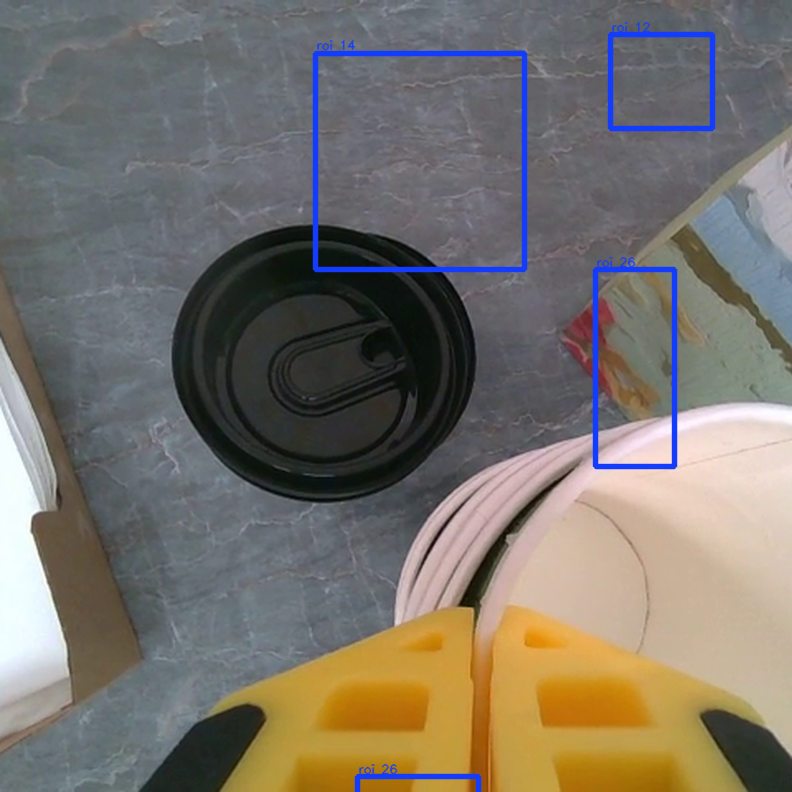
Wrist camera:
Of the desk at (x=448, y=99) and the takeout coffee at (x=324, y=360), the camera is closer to the takeout coffee.
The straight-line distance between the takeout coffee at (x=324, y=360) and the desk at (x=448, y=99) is 159 mm.
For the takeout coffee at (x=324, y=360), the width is 91 mm.
